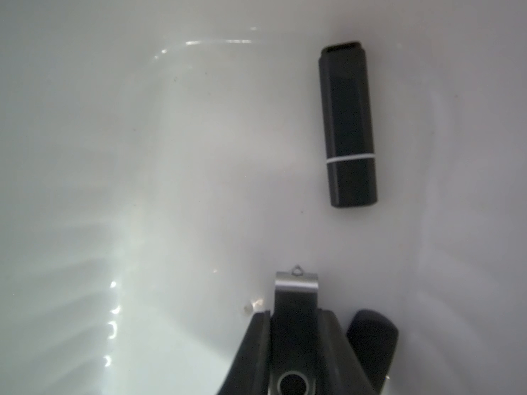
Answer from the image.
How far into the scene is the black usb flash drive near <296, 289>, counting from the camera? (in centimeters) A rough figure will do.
9 centimeters
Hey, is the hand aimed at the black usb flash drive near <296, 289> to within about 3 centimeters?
yes
